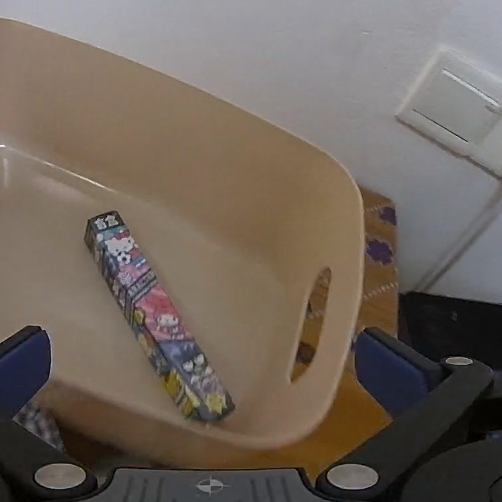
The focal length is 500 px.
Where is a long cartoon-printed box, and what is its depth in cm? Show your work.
Pixel: (157, 313)
Endpoints: (133, 332), (175, 307)
Size in pixels = √((175 - 133)² + (332 - 307)²) = 49 px
True size ≈ 3.2 cm
Depth = focal length · true size / size in pixels = 500 · 3.2 / 49 = 32.7 cm
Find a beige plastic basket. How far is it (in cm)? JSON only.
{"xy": [94, 71], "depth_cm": 32.0}
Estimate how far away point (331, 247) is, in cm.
29.9
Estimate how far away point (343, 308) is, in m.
0.249
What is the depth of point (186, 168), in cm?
35.1
